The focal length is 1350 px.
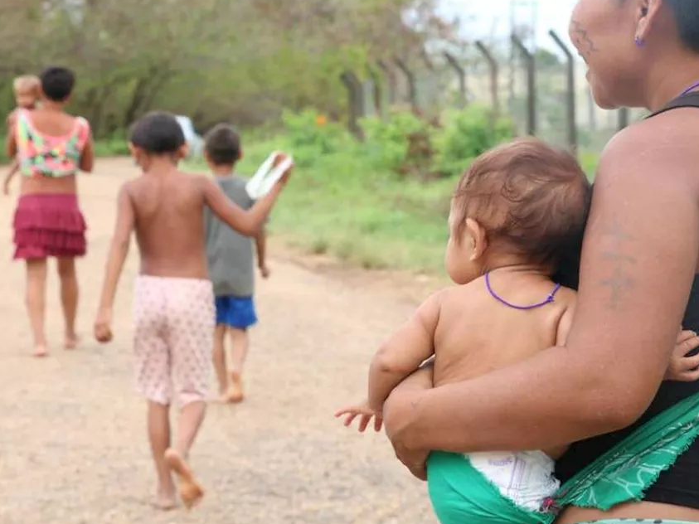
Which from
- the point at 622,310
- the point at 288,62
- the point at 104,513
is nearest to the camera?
the point at 622,310

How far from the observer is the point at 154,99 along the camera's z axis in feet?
154

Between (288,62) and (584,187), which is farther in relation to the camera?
(288,62)

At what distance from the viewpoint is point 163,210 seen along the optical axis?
553cm

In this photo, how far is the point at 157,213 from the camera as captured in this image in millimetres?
5536

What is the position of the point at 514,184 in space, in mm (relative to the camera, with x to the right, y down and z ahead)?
(247, -116, 2015)

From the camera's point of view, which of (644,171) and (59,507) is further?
(59,507)

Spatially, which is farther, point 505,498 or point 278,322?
point 278,322

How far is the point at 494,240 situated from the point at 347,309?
847cm

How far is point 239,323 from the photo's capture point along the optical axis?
7426 mm

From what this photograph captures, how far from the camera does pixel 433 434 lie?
6.42ft

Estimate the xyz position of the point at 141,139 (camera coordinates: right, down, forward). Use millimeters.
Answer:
(-856, -503, 5563)

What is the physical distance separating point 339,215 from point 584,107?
10.6 ft

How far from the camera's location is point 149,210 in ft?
18.1

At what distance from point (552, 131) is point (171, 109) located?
104 feet

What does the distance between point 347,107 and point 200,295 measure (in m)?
29.6

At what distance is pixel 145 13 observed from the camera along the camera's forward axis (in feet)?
136

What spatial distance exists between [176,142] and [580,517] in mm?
3894

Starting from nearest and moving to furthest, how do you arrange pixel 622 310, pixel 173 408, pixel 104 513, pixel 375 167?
pixel 622 310, pixel 104 513, pixel 173 408, pixel 375 167

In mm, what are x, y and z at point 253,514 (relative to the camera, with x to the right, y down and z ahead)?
(-378, 992, 5316)

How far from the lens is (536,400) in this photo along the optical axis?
1814mm

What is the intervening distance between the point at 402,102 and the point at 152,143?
61.5ft

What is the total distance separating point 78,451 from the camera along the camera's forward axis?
20.5ft
